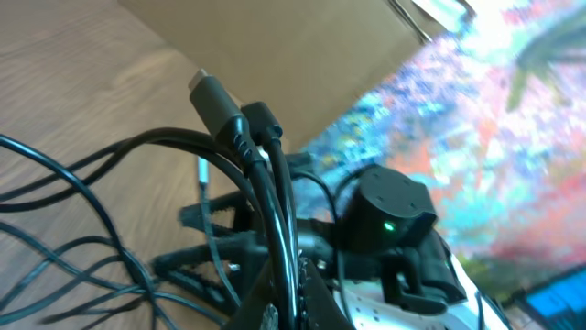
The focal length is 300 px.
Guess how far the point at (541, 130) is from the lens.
Around 33.0 in.

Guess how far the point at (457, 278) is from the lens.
Around 11.8 in.

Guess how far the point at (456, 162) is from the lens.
Around 37.0 in.

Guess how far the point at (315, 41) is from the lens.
Around 28.5 in.

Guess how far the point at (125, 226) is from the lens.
Around 16.7 in.

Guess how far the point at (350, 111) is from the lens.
Around 33.9 in.

